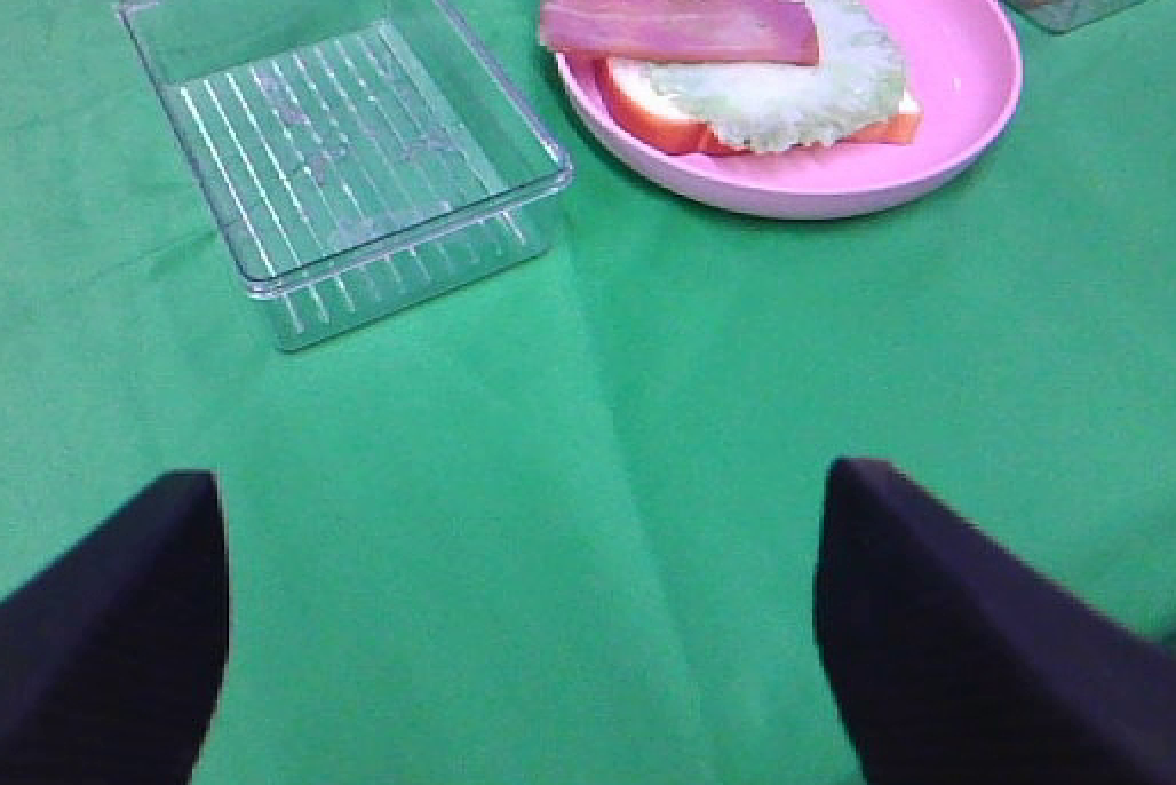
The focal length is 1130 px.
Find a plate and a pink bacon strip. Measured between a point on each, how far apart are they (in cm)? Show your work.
Plate: pixel (950, 28), depth ≈ 54.3 cm
Pink bacon strip: pixel (676, 24), depth ≈ 51.1 cm
Offset across the image ≈ 13.5 cm
Depth offset = 54.3 - 51.1 = 3.2 cm
Distance = √(offset across the image² + depth offset²) = √(13.5² + 3.2²) = 13.9 cm
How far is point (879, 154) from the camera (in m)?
0.501
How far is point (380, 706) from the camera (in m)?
0.349
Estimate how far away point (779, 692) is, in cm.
35.3
